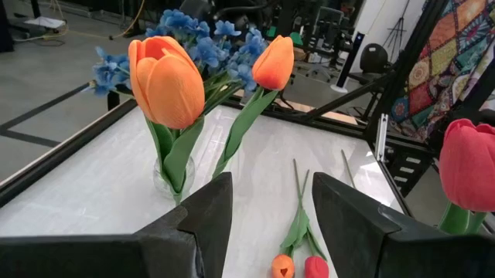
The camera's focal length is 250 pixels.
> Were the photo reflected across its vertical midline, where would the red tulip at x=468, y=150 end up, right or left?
Left
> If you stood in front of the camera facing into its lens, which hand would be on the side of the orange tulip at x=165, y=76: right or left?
Right
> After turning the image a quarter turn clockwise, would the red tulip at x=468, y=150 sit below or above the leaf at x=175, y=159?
Below
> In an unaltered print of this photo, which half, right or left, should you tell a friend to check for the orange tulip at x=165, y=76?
Left
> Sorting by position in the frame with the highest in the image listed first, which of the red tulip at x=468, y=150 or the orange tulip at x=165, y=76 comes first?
The orange tulip
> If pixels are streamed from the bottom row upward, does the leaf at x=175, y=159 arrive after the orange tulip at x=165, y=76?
No
